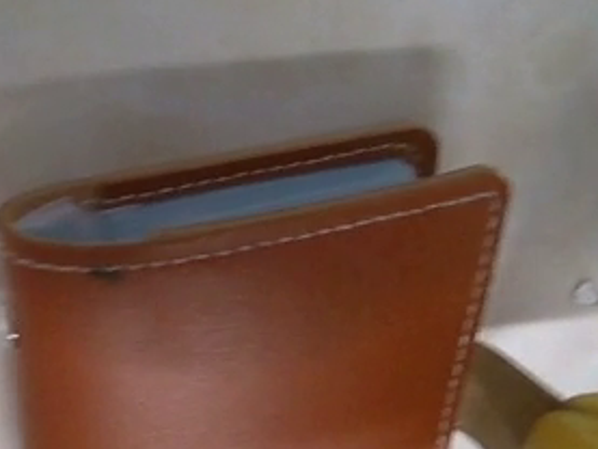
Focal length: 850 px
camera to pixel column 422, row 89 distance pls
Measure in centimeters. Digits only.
14.7
